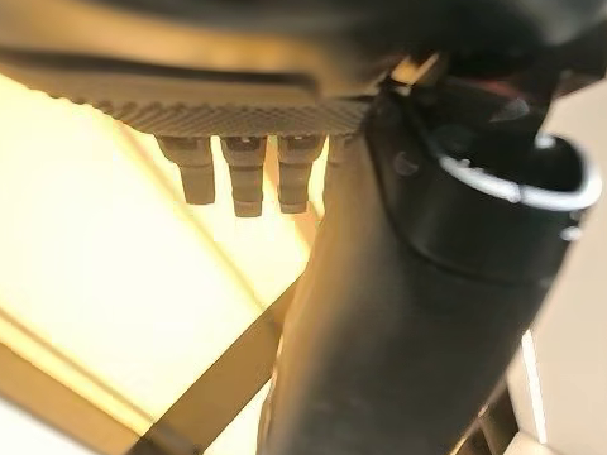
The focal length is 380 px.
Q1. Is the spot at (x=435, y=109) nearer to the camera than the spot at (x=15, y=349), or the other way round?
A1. spot at (x=435, y=109)

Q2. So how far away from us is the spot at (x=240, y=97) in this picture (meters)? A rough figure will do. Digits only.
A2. 0.06

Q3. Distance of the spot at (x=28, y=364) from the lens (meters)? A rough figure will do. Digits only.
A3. 0.46

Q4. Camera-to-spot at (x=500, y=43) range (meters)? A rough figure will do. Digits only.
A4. 0.05

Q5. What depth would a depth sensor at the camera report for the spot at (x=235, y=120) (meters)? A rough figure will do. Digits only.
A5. 0.07

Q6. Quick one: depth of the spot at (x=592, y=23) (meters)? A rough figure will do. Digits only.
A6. 0.05

